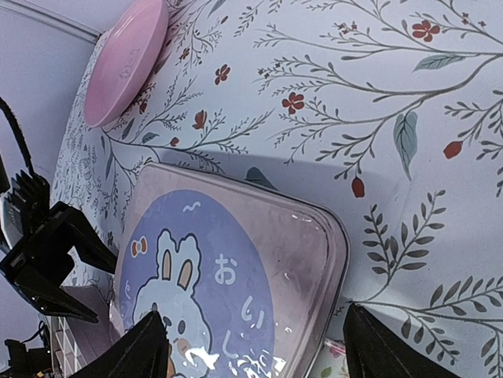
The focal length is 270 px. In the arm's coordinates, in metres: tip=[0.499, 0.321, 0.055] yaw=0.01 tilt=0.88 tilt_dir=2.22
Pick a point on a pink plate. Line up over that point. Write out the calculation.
Pink plate: pixel (131, 49)
Where the gripper would land: (282, 313)
Error right in the picture ≈ -0.223 m
Error up in the picture ≈ 0.291 m
Picture right, in the arm's axes = (cos(yaw), sin(yaw)) = (cos(0.01), sin(0.01)) = (1.000, 0.010)
Picture up, in the arm's axes = (-sin(yaw), cos(yaw)) = (-0.010, 1.000)
Move = error right × picture right + error up × picture up = -0.223 × (1.000, 0.010) + 0.291 × (-0.010, 1.000) = (-0.226, 0.289) m
Goal = tip + move = (0.499, 0.321) + (-0.226, 0.289) = (0.273, 0.610) m
Distance to move = √((-0.226)² + 0.289²) = 0.367 m
Lined up to begin with (within 0.02 m)? 0.367 ≥ 0.02, so no
